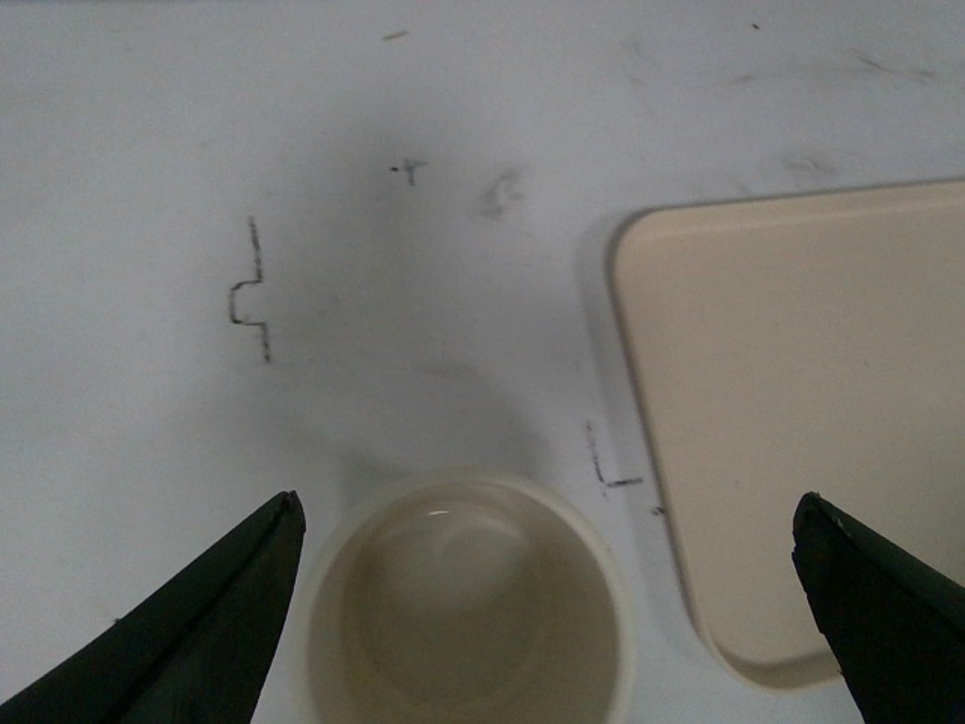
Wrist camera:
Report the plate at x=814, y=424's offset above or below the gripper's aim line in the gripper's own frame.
down 92 millimeters

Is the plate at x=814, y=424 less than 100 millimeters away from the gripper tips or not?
no

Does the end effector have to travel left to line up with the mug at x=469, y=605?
yes

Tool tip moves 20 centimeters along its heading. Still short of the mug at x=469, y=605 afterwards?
no

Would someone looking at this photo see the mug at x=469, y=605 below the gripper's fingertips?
yes

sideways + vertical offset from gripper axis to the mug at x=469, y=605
left 14 millimeters and down 133 millimeters

